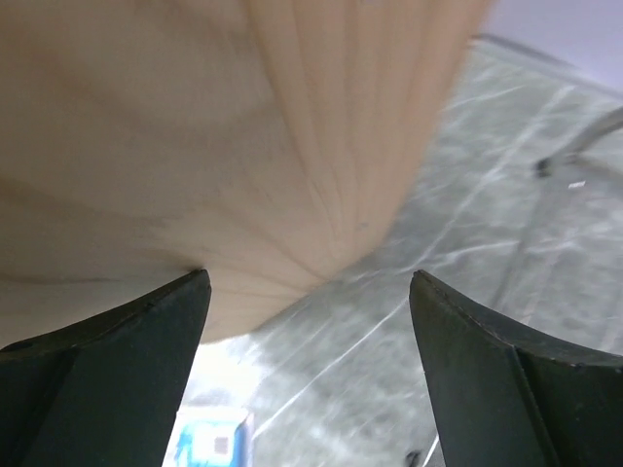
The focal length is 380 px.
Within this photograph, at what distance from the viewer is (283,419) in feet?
1.472

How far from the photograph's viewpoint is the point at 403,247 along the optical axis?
0.472 metres

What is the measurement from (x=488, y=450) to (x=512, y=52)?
1.834ft

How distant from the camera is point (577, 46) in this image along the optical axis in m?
0.467

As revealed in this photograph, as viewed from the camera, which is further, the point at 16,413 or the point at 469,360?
the point at 469,360

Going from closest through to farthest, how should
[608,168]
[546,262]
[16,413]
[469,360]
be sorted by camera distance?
1. [16,413]
2. [469,360]
3. [608,168]
4. [546,262]

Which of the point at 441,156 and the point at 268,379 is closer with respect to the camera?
the point at 268,379

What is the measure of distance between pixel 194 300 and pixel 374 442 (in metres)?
0.386

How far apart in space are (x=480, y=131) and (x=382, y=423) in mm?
378

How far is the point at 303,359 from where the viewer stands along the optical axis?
1.507 ft

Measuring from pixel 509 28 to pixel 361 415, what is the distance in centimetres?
52.0

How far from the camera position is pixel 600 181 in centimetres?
46.4

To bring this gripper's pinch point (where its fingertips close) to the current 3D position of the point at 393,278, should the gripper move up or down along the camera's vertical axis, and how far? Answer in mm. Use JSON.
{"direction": "down", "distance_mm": 40}

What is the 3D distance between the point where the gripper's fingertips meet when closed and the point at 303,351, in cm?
33.7

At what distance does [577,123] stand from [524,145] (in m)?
0.074

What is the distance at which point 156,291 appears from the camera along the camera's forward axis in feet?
0.382

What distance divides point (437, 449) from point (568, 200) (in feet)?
1.093

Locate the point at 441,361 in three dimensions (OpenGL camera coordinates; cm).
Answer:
(3.5, -3.7, -10.9)

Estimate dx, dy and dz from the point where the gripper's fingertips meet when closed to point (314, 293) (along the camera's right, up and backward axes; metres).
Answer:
(0.001, -0.058, -0.323)

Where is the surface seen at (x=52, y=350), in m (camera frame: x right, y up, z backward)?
(-0.050, -0.022, -0.070)

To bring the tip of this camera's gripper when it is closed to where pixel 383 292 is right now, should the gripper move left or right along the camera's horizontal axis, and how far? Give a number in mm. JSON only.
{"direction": "right", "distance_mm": 83}

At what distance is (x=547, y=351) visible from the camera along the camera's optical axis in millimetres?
71

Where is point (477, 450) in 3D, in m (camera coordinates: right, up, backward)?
(0.036, -0.049, -0.085)

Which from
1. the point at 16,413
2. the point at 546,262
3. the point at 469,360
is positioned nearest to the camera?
the point at 16,413

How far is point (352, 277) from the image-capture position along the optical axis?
1.547ft

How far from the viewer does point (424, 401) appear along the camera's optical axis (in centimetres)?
43.8

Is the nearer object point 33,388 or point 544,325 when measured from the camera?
point 33,388
